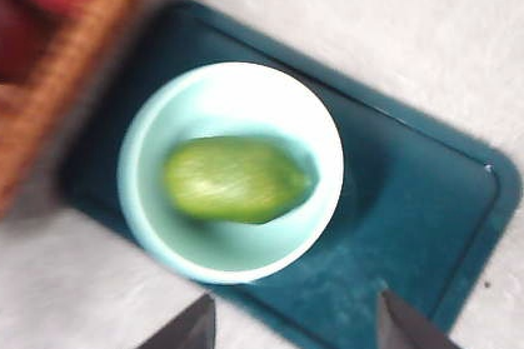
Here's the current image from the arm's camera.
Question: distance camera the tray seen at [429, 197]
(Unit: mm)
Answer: 342 mm

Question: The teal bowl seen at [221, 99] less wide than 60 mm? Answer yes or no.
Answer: no

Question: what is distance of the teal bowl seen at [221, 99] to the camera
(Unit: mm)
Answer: 333 mm

